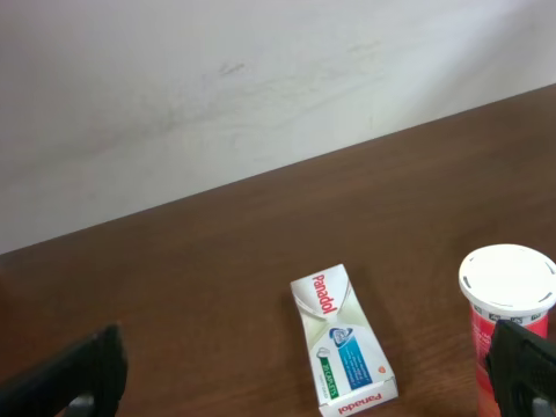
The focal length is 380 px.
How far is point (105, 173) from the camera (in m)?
0.606
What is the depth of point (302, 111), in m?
0.592
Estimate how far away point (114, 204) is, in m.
0.635
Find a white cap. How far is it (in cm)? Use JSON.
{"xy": [509, 273], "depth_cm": 14.5}
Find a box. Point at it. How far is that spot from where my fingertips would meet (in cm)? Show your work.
Where the fingertips would meet: pixel (307, 342), depth: about 9.5 cm
Box: pixel (351, 370), depth: about 24.9 cm
Ahead = object depth - fingertip depth = 24.9 - 9.5 = 15.4 cm
Right of the fingertips: about 2.8 cm
Down from the fingertips: about 7.3 cm
Total distance = sqrt(ahead^2 + right^2 + down^2) = sqrt(15.4^2 + 2.8^2 + 7.3^2) = 17.3 cm
